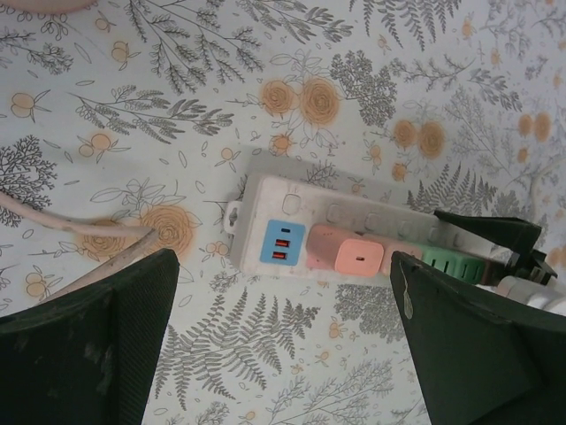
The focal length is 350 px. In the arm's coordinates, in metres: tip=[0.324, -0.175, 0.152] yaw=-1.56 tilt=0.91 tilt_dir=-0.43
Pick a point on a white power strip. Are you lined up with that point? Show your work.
White power strip: at (271, 197)
Going straight down, the gripper lands at: (199, 225)
Gap right in the picture ~ 0.047 m
Gap up in the picture ~ 0.022 m
Picture right, in the arm's axes = (cos(yaw), sin(yaw)) = (cos(-1.56), sin(-1.56)) = (0.011, -1.000)
Picture up, in the arm's axes = (-sin(yaw), cos(yaw)) = (1.000, 0.011)
Move = gap right * picture right + gap up * picture up = 0.047 * (0.011, -1.000) + 0.022 * (1.000, 0.011) = (0.023, -0.047) m
Target = tip + move = (0.324, -0.175) + (0.023, -0.047) = (0.347, -0.222) m
Distance to move = sqrt(0.023**2 + (-0.047)**2) = 0.052 m
Lined up (within 0.02 m)? 0.052 >= 0.02, so no
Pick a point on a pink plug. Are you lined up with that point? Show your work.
Pink plug: at (334, 248)
Going straight down, the gripper lands at: (199, 225)
Gap right in the picture ~ 0.081 m
Gap up in the picture ~ -0.014 m
Picture right, in the arm's axes = (cos(yaw), sin(yaw)) = (cos(-1.56), sin(-1.56)) = (0.011, -1.000)
Picture up, in the arm's axes = (-sin(yaw), cos(yaw)) = (1.000, 0.011)
Move = gap right * picture right + gap up * picture up = 0.081 * (0.011, -1.000) + (-0.014) * (1.000, 0.011) = (-0.013, -0.081) m
Target = tip + move = (0.324, -0.175) + (-0.013, -0.081) = (0.311, -0.256) m
Distance to move = sqrt((-0.013)**2 + (-0.081)**2) = 0.082 m
Lined up (within 0.02 m)? 0.082 >= 0.02, so no
